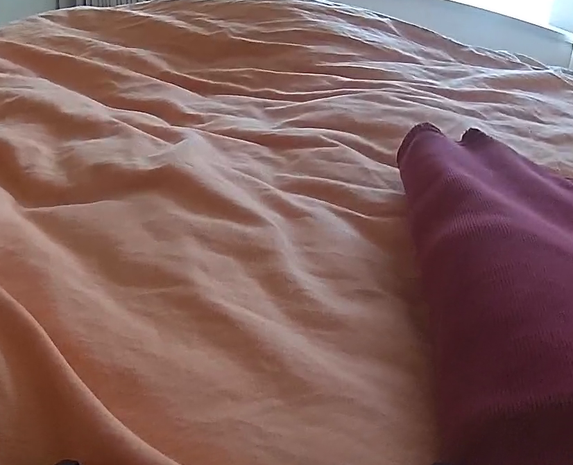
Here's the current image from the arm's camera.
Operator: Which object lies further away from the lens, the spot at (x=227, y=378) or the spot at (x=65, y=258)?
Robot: the spot at (x=65, y=258)
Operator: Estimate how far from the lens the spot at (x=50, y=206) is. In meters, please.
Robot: 0.274 meters
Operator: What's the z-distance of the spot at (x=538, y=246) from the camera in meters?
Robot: 0.198 meters
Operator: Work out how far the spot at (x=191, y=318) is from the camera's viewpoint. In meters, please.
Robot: 0.196 meters
